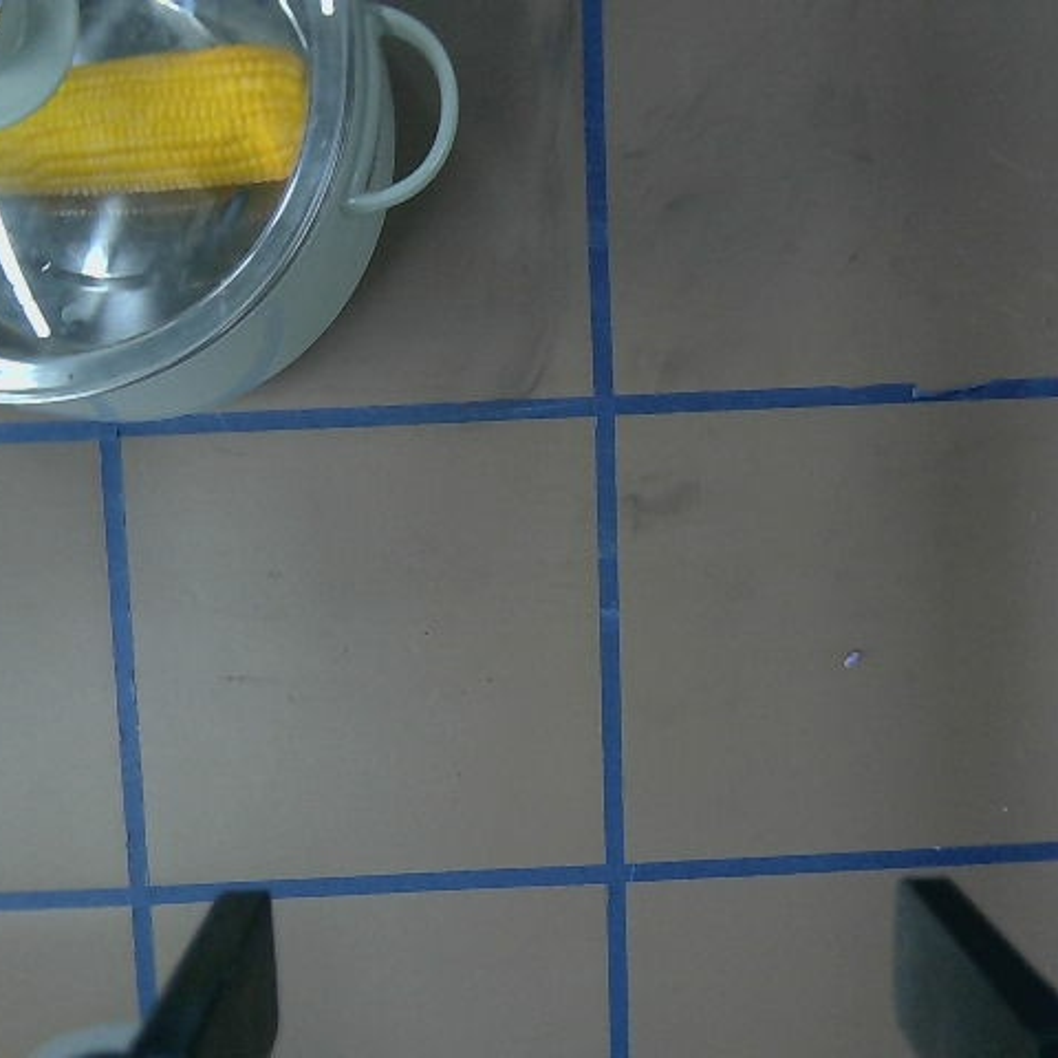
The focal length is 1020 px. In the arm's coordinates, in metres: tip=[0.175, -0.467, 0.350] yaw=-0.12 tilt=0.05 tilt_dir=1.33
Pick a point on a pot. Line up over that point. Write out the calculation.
Pot: pixel (14, 298)
Spot straight below the gripper: (524, 615)
Error right in the image ≈ -0.211 m
Error up in the image ≈ 0.147 m
Image right, in the arm's axes = (cos(yaw), sin(yaw)) = (cos(-0.12), sin(-0.12)) = (0.993, -0.120)
Image up, in the arm's axes = (-sin(yaw), cos(yaw)) = (0.120, 0.993)
Move = error right * image right + error up * image up = -0.211 * (0.993, -0.120) + 0.147 * (0.120, 0.993) = (-0.192, 0.171) m
New position = tip + move = (0.175, -0.467) + (-0.192, 0.171) = (-0.017, -0.296) m
Length of the move = sqrt((-0.192)^2 + 0.171^2) = 0.257 m
Already lined up (within 0.02 m)? 0.257 >= 0.02, so no
